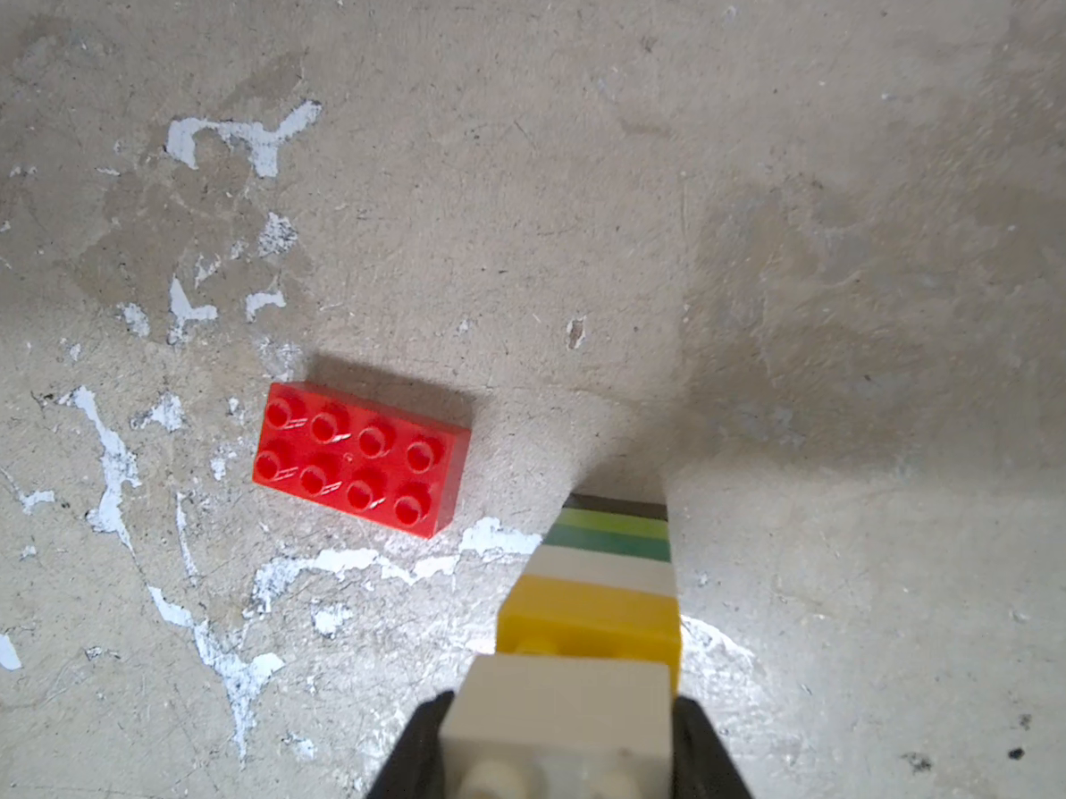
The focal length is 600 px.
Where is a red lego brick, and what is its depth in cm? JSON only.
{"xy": [348, 454], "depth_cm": 19.2}
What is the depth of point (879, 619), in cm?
18.5
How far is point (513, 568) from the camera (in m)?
0.20
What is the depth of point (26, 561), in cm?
23.6
